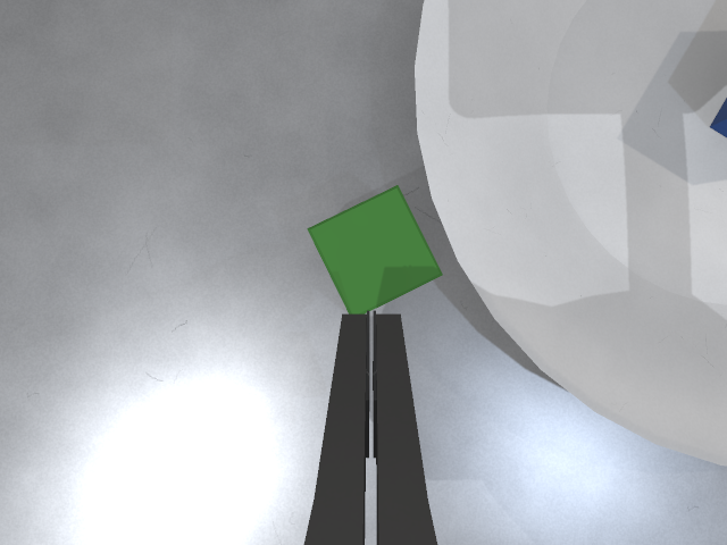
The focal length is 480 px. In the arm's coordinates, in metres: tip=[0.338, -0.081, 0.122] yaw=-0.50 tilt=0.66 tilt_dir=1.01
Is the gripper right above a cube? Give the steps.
Cube: pixel (375, 251)
Where the gripper would land if it went straight down: (364, 327)
Gap right in the image ≈ 0.001 m
Gap up in the image ≈ 0.022 m
Image right, in the arm's axes = (cos(yaw), sin(yaw)) = (cos(-0.50), sin(-0.50)) = (0.878, -0.479)
Image up, in the arm's axes = (-sin(yaw), cos(yaw)) = (0.479, 0.878)
Move = gap right × image right + gap up × image up = 0.001 × (0.878, -0.479) + 0.022 × (0.479, 0.878) = (0.011, 0.019) m
Goal = tip + move = (0.338, -0.081) + (0.011, 0.019) = (0.349, -0.062) m
Distance to move = √(0.011² + 0.019²) = 0.022 m
Lined up (within 0.02 m)? 0.022 ≥ 0.02, so no
